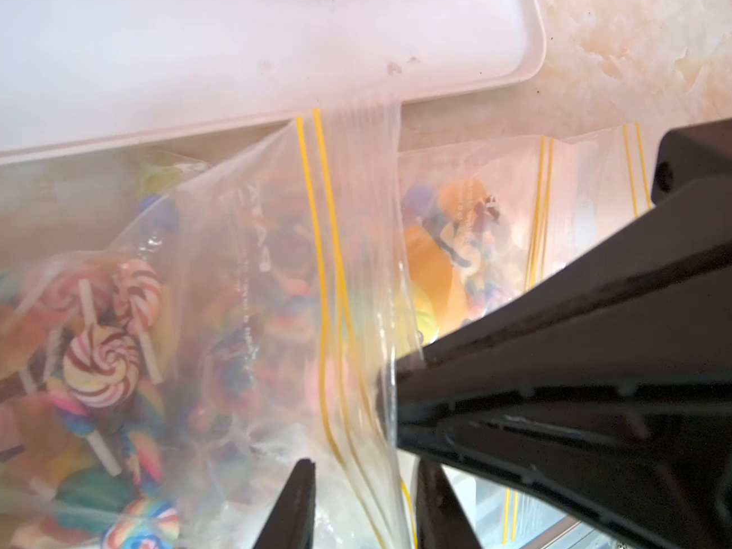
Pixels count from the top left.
1. Gripper-to-white tray at 13,44 alignment offset, please. Answer in cm.
15.3 left, then 9.2 up
2. What direction, left or right, puts the gripper in line with the ziploc bag at 88,403?
left
3. tcp to the ziploc bag at 88,403 along the approach axis, how far
Answer in cm. Leave out the unit.
3.4
4. What is the depth gap between the gripper fingertips and the white tray at 13,44, along the approach direction only? Answer in cm. Leave out the unit.
12.8
